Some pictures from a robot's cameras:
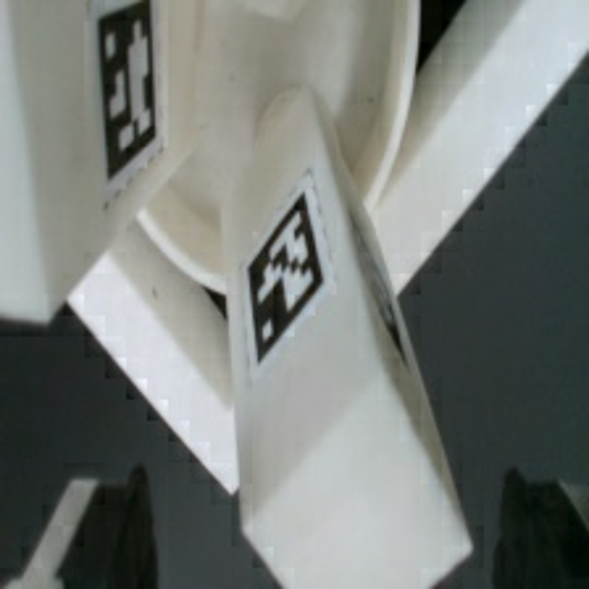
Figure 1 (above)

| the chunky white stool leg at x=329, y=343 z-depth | 85 millimetres |
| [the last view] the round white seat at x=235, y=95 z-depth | 147 millimetres |
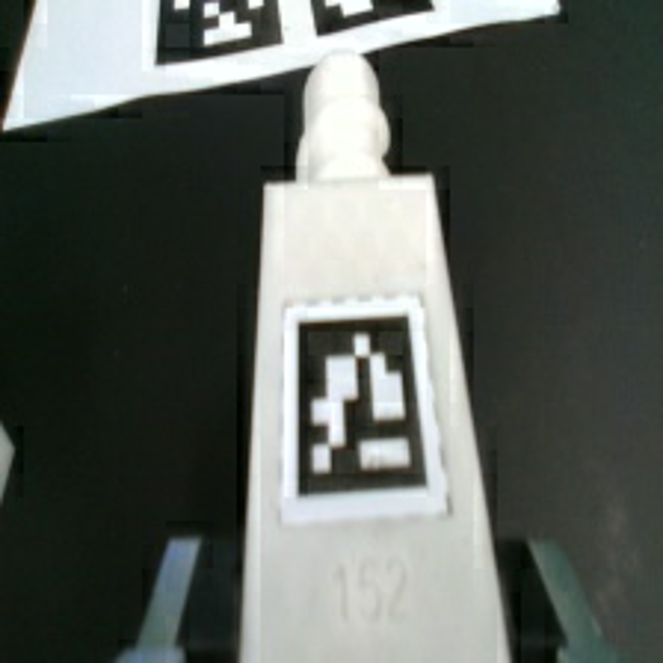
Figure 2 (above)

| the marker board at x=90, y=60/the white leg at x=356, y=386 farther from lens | The marker board |
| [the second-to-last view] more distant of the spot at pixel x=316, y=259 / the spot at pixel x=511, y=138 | The spot at pixel x=511, y=138 |
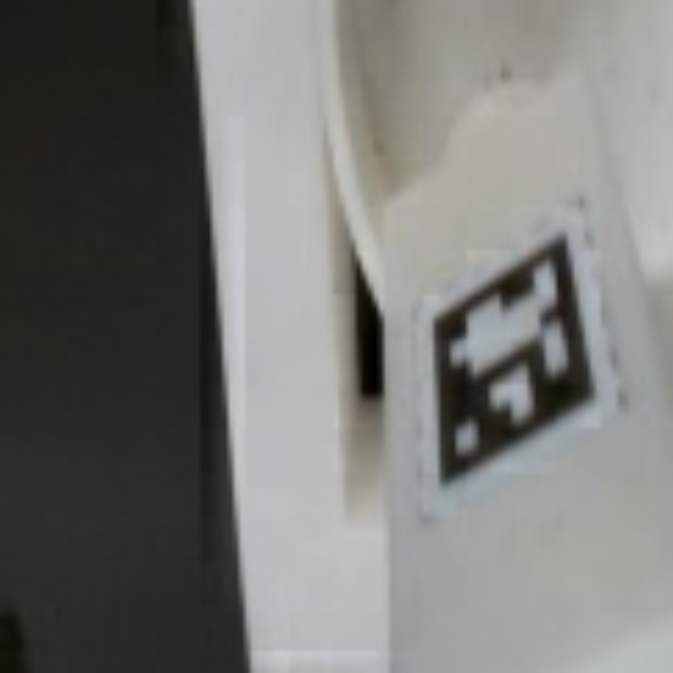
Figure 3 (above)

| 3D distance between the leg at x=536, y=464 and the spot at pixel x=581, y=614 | 14 millimetres |
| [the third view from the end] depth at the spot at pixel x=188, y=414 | 164 millimetres |
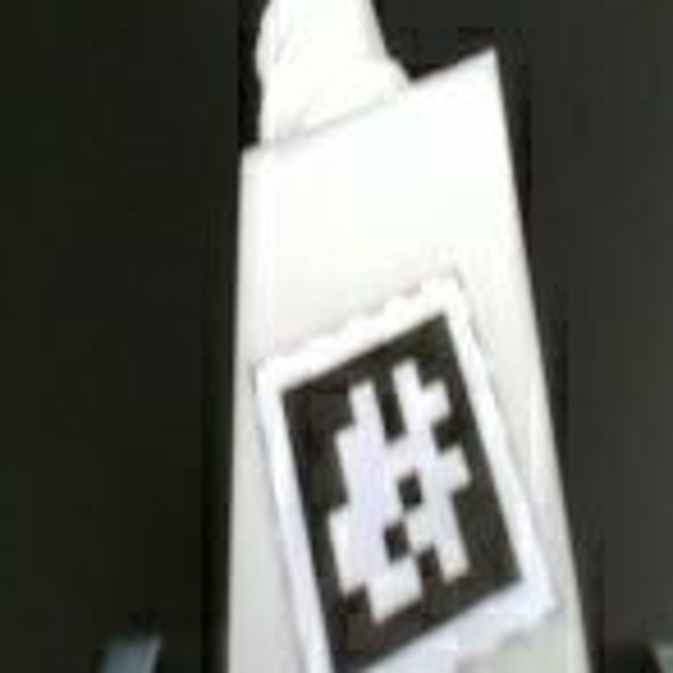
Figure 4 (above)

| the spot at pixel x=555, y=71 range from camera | 194 millimetres |
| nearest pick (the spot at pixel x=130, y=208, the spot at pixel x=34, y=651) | The spot at pixel x=34, y=651 |
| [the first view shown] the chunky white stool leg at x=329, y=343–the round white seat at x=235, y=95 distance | 82 millimetres |
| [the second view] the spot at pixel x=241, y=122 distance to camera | 162 millimetres |
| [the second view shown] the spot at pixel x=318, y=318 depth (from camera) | 68 millimetres |
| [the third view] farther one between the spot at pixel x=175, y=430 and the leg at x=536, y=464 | The spot at pixel x=175, y=430 |
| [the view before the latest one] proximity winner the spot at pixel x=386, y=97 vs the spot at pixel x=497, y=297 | The spot at pixel x=497, y=297 |
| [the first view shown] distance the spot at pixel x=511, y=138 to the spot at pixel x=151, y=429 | 170 millimetres |
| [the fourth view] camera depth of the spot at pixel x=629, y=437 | 156 millimetres |
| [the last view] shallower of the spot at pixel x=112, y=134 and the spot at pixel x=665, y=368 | The spot at pixel x=665, y=368 |
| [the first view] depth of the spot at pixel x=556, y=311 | 187 millimetres |
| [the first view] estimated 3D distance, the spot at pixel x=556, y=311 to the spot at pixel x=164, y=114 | 172 millimetres |
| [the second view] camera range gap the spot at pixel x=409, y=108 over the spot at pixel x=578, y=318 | 37 millimetres |
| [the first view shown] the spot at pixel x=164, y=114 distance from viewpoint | 110 millimetres |
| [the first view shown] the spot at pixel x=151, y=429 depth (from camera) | 204 millimetres |
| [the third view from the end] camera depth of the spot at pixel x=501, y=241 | 138 millimetres |
